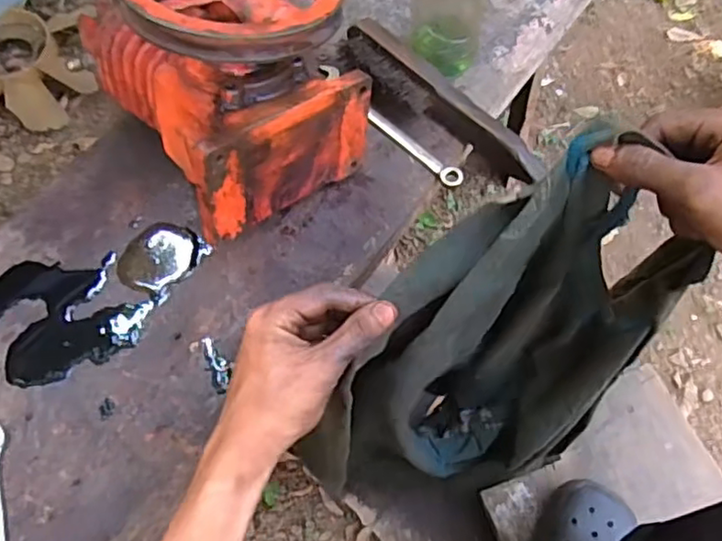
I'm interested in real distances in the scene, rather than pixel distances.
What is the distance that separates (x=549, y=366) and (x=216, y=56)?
347 millimetres

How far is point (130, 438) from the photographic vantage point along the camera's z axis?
1.572 ft

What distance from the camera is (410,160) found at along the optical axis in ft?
1.899

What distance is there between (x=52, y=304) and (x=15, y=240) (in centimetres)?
7.5

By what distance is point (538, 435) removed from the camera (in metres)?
0.526

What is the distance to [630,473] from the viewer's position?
0.788 metres

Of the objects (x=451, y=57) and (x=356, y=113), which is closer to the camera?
(x=356, y=113)

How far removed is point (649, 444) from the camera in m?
0.799

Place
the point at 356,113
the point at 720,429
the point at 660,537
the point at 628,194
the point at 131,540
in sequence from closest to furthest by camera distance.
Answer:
the point at 628,194, the point at 131,540, the point at 356,113, the point at 660,537, the point at 720,429

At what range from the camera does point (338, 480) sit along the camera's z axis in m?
0.564

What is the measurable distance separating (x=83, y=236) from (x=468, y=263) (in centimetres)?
35.0

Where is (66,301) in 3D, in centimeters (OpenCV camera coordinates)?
(-24.2, 2.5, 53.4)

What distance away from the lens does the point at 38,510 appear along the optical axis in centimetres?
45.7

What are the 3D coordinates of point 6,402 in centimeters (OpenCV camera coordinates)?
(-26.9, 10.0, 49.6)

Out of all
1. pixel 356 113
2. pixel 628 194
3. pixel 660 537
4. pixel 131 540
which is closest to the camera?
pixel 628 194

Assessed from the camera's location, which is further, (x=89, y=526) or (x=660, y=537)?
(x=660, y=537)

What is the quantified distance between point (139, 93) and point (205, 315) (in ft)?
0.627

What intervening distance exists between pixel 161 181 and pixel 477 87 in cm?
30.8

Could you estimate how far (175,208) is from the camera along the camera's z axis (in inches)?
22.51

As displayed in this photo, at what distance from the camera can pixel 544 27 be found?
2.110ft

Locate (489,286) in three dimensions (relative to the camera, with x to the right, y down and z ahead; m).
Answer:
(0.083, 0.010, 0.409)

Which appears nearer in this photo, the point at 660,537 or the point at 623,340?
the point at 623,340

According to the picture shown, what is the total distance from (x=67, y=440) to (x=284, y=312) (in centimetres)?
21.5
